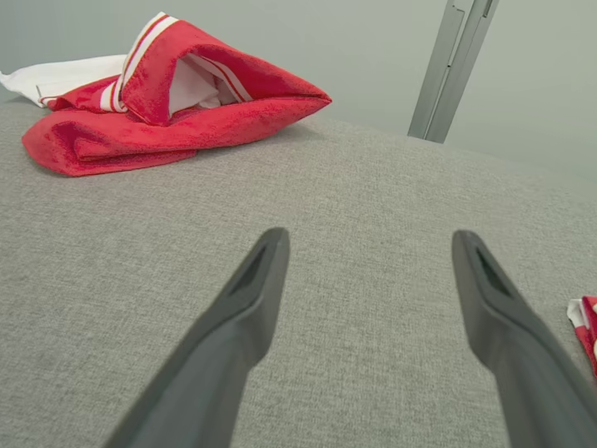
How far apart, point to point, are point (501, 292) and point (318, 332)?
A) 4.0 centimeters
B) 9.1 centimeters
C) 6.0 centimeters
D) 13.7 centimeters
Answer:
D
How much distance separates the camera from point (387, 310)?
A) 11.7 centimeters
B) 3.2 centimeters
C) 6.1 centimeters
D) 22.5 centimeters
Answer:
D
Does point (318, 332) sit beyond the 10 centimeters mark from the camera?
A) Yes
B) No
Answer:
A
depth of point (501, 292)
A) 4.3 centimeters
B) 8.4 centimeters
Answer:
B
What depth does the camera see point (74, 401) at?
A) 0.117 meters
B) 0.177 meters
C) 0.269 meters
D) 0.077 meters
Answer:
B
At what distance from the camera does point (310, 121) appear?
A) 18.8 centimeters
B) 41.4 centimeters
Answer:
B
